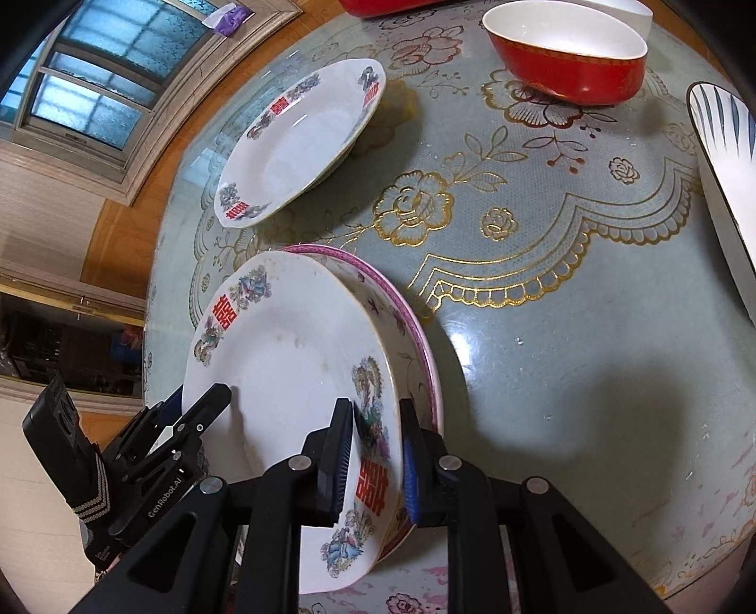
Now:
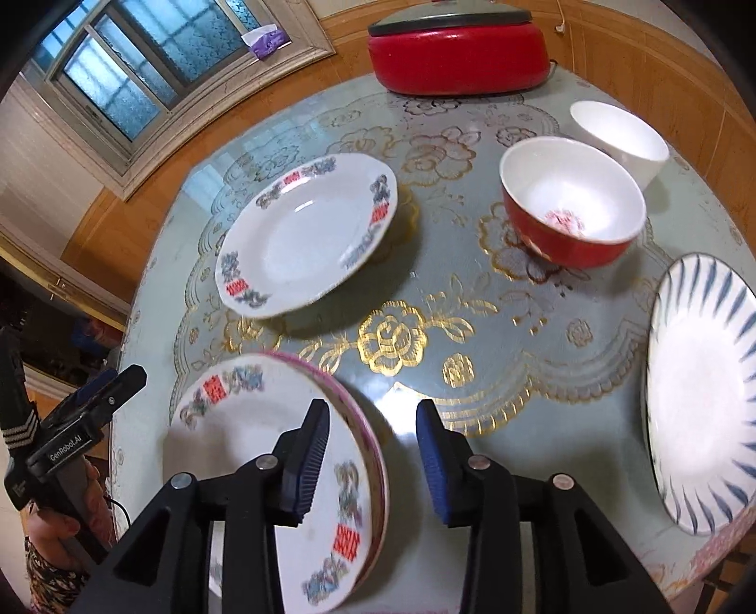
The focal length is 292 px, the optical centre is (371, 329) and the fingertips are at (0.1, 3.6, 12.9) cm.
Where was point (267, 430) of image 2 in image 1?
[285, 346]
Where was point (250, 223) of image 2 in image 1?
[243, 154]
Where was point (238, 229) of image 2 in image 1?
[233, 163]
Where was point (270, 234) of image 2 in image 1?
[265, 157]
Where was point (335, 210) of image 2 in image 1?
[328, 116]
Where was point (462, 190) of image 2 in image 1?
[456, 68]
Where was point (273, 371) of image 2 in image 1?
[277, 268]
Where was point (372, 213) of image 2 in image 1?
[364, 99]
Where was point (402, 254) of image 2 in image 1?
[406, 131]
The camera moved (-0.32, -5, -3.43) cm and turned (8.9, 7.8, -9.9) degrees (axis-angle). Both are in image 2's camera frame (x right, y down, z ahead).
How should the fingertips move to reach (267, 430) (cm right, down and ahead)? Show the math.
Same point in image 1: (285, 346)
Lens distortion: too large to triangulate
Depth ≈ 20.5 cm
Right of the camera ≈ -8.1 cm
Down from the camera ≈ 7.7 cm
Offset = (right, down, depth) - fingertips = (-8.1, 7.7, 20.5) - (0.1, 3.6, 12.9) = (-8.2, 4.1, 7.6) cm
Between the fingers? no
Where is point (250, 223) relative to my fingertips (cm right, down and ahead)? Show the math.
Same point in image 1: (243, 154)
Lens distortion: too large to triangulate
Depth ≈ 28.5 cm
Right of the camera ≈ -13.4 cm
Down from the camera ≈ -11.7 cm
Offset = (right, down, depth) - fingertips = (-13.4, -11.7, 28.5) - (0.1, 3.6, 12.9) = (-13.5, -15.3, 15.6) cm
Between the fingers? no
